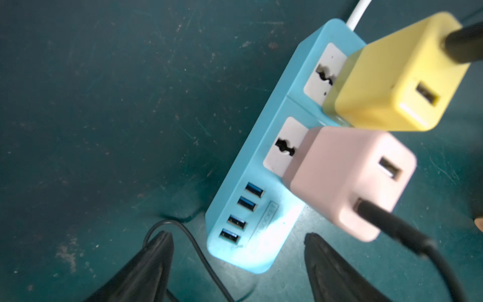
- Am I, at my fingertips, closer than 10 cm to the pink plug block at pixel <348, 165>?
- yep
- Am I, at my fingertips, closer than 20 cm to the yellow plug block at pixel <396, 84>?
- yep
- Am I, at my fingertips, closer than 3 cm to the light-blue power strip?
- yep
